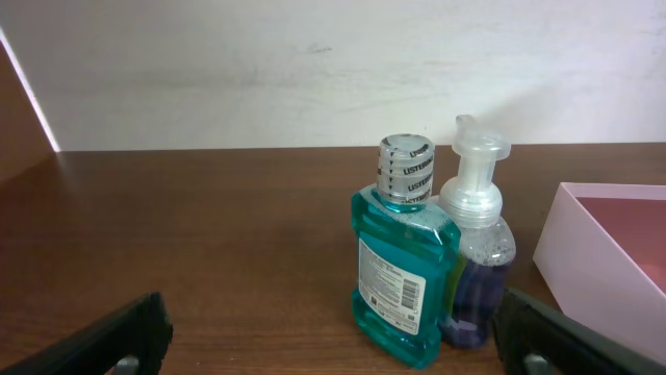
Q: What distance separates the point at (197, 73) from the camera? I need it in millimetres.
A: 581 mm
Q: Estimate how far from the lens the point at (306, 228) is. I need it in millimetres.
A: 414 mm
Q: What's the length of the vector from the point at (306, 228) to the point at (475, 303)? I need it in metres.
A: 0.221 m
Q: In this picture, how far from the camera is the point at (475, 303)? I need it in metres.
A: 0.244 m
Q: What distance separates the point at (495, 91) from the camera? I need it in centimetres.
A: 58.1 cm
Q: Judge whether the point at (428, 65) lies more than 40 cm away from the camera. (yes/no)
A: Yes
